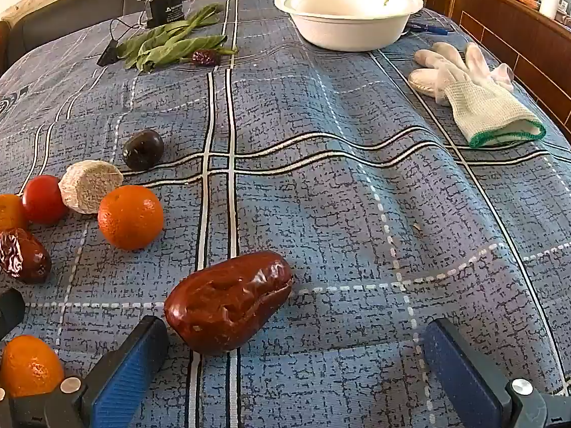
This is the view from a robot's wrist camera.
Question: To bring the red date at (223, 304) to the white bowl at (309, 2), is the motion to the right or to the left in the image?
[A] left
[B] right
Answer: B

Question: Suppose the fingers open to 1 cm. Is the red date too wide to slip between them?
[A] Yes
[B] No
Answer: A

Question: camera-relative depth of the white bowl at (309, 2) versus the red date: closer or farther?
[A] closer
[B] farther
Answer: B

Question: Ignoring left and right, is the white bowl at (309, 2) up or down from the red date in the picture?
[A] up
[B] down
Answer: A

